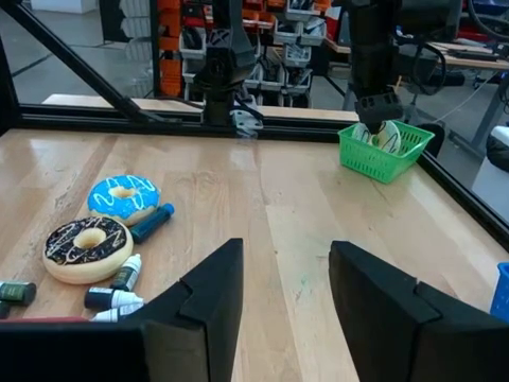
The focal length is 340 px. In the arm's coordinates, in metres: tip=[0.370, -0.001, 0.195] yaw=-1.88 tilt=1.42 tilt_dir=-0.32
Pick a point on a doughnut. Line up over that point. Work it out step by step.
Doughnut: pixel (88, 245)
Going straight down, the gripper lands: below the picture
Offset right in the picture: about -0.162 m
Offset up in the picture: about 0.182 m
Picture right, in the arm's axes = (cos(yaw), sin(yaw)) = (cos(-1.88), sin(-1.88)) = (-0.304, -0.953)
Picture up, in the arm's axes = (-sin(yaw), cos(yaw)) = (0.953, -0.304)
Move = offset right * picture right + offset up * picture up = -0.162 * (-0.304, -0.953) + 0.182 * (0.953, -0.304) = (0.223, 0.099) m
Goal = tip + move = (0.370, -0.001) + (0.223, 0.099) = (0.593, 0.098) m
Length of the move = sqrt(0.223^2 + 0.099^2) = 0.244 m
Lined up to begin with (within 0.02 m)? 0.244 >= 0.02, so no
